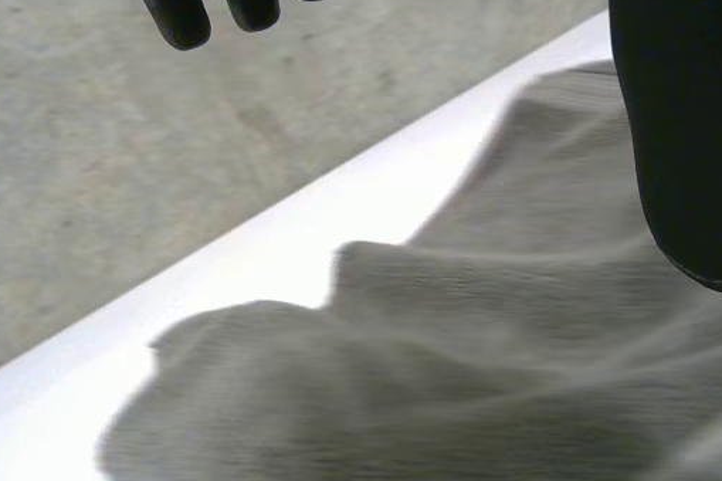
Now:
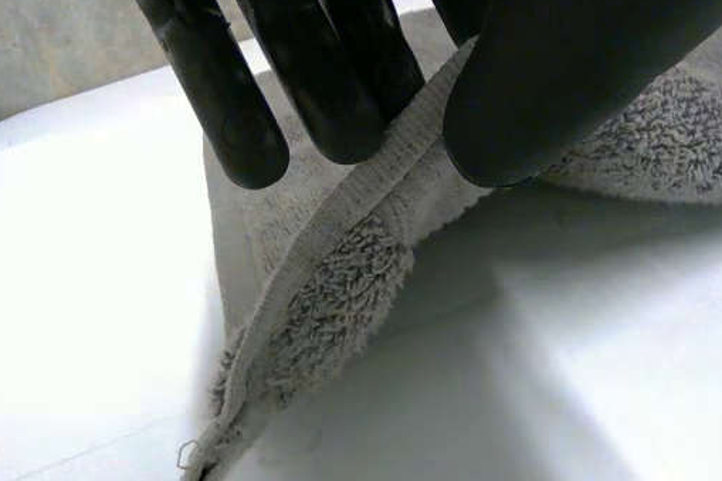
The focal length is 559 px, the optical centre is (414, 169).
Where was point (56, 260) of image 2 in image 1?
out of view
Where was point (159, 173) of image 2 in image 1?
out of view
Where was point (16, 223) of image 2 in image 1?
out of view
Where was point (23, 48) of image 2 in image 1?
out of view
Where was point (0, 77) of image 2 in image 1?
out of view
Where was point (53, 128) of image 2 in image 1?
out of view
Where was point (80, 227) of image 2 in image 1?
out of view
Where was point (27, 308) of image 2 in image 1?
out of view
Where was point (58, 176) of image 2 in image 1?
out of view
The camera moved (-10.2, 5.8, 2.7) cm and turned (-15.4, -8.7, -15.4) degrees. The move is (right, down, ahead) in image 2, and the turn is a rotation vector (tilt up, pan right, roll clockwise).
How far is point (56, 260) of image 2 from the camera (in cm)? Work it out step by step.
In image 1: out of view, so can't triangulate
Estimated depth ≈ 30.3 cm
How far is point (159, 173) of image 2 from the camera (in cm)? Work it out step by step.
In image 1: out of view, so can't triangulate
Estimated depth ≈ 36.8 cm
